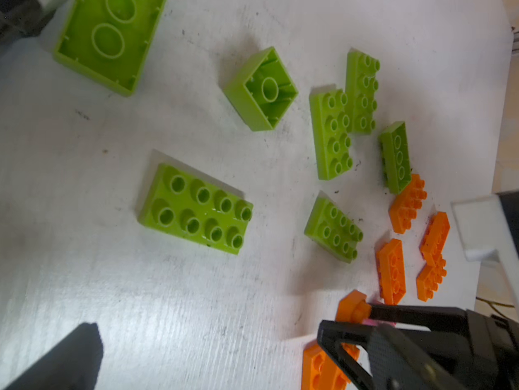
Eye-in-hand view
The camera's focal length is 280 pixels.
how wide would u say the small green square brick at (x=260, y=92) is
A. 4 centimeters B. 6 centimeters

A

Which sits closer to the camera, the orange brick at (x=407, y=204) or the small green square brick at (x=260, y=92), in this frame?
A. the orange brick B. the small green square brick

B

